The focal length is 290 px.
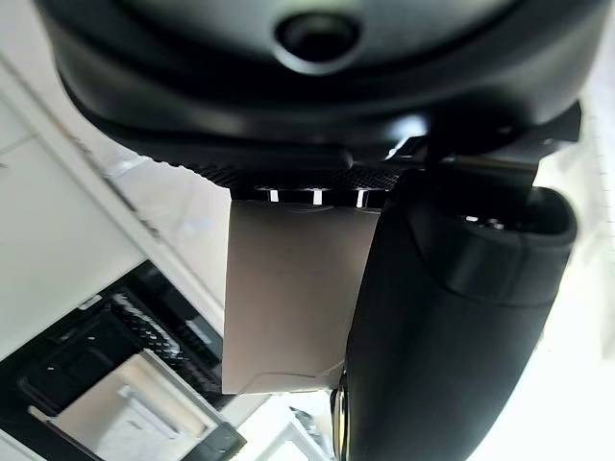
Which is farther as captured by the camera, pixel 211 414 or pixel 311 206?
pixel 211 414

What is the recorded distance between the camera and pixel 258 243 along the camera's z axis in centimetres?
10.3

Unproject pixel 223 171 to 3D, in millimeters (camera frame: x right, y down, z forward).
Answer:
(-25, -18, 74)

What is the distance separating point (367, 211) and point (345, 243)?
1.4cm

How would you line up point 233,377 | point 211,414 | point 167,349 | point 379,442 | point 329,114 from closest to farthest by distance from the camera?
point 329,114
point 379,442
point 233,377
point 211,414
point 167,349

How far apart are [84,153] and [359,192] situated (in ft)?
3.100

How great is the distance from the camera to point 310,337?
0.325 ft

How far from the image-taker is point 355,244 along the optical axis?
102mm

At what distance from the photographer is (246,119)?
5.0cm

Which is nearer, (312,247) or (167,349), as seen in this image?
(312,247)

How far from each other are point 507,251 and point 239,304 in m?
0.083

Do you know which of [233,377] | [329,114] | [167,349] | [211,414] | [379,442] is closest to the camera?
[329,114]

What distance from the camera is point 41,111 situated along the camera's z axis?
70.6 cm

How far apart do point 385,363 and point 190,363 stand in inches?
41.41

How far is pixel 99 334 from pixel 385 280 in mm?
1021

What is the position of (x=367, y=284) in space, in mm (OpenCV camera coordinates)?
(11, 10, 73)

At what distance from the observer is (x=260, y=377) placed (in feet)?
0.331

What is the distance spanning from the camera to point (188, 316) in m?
0.924

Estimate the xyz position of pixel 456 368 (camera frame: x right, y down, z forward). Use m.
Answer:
(0.027, 0.025, 0.058)

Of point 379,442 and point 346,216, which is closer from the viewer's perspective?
point 379,442

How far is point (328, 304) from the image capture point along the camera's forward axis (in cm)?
9.9

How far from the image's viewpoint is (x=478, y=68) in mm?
44

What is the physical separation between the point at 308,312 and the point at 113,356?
0.995 meters
